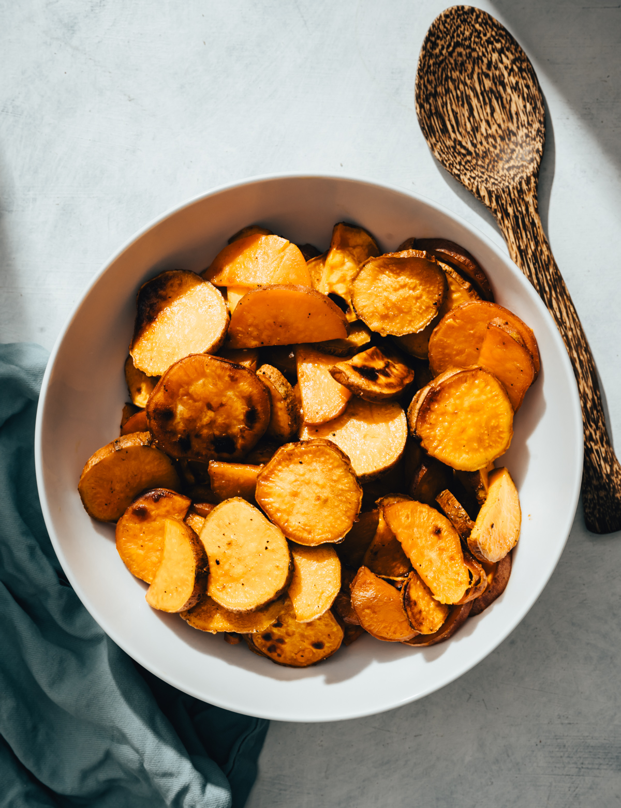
Estimate how far the surface at column 246, row 342 lies from the bright orange potato slice seen at column 284, row 317 in the physical scene. Use m. Digits only.
0.025
Which is nearer in depth, the bowl rim or the wooden spoon head?
bowl rim
How much distance separates the camera from the white ceramic bowl in m? Digits only.
0.358
The pale yellow potato slice seen at column 366, row 435: more than 0.6 meters from the lens or not?
no
how far apart the white ceramic bowl seen at column 104, row 394 and the pale yellow potato slice seen at column 366, row 435
Use m. Digits only.
0.133
In the actual world, the bowl rim seen at column 155, row 224 is how far from the wooden spoon head seen at column 478, row 101 in m? Digits only.
0.185
Need depth of the bright orange potato slice seen at column 284, row 317 from the camera. Use m. Digits only.
0.325
